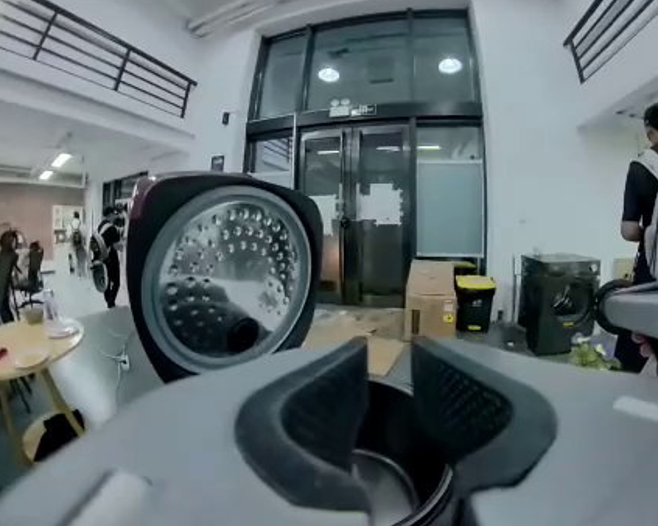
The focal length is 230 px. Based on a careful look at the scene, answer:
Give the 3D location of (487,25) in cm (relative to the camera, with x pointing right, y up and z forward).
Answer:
(187.7, 304.0, 161.3)

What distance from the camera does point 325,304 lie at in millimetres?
3304

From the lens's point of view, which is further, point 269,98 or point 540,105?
point 269,98

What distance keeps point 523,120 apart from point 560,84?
81.2 cm

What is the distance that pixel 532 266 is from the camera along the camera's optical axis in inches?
62.59

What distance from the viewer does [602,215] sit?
1532 millimetres

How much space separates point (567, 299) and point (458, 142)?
2.189 meters

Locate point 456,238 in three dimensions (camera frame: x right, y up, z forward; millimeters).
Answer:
(1560, 268, 2603)

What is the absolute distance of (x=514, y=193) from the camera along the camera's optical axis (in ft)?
6.478

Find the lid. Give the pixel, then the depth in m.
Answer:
(224,282), 0.279 m

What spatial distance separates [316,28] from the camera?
9.217ft

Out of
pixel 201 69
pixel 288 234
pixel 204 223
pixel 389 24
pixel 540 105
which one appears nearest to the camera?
pixel 204 223

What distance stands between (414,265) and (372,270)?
671 millimetres

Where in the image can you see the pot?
(385, 483)

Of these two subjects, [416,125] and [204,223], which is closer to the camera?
[204,223]

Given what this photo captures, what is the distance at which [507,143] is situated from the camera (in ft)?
6.208

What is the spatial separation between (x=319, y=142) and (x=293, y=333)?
125.36 inches

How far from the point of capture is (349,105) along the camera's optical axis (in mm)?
2697

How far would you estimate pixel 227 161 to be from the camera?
129.47 inches
